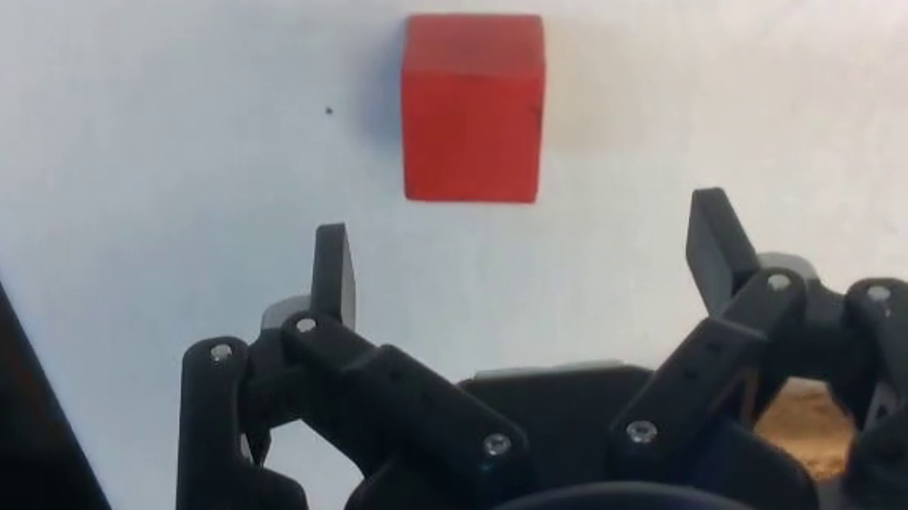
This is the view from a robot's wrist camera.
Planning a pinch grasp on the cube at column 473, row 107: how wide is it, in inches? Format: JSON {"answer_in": 1.8}
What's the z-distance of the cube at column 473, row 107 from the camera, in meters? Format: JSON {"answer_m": 0.318}
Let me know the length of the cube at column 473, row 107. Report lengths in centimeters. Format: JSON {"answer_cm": 6.6}
